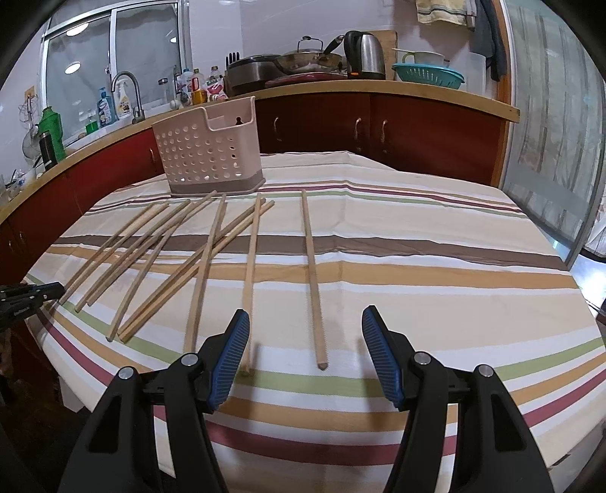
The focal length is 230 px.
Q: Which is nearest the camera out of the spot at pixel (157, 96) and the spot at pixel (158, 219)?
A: spot at pixel (158, 219)
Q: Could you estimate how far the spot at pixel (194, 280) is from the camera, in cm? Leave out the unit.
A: 19.6
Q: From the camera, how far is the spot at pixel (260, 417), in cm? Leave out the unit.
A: 10.5
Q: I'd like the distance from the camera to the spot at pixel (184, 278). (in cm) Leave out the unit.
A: 19.5
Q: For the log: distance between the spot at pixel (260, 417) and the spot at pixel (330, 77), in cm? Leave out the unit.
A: 109.4
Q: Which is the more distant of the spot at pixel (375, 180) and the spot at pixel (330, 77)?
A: spot at pixel (330, 77)
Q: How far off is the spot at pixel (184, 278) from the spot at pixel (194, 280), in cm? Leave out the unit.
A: 1.1
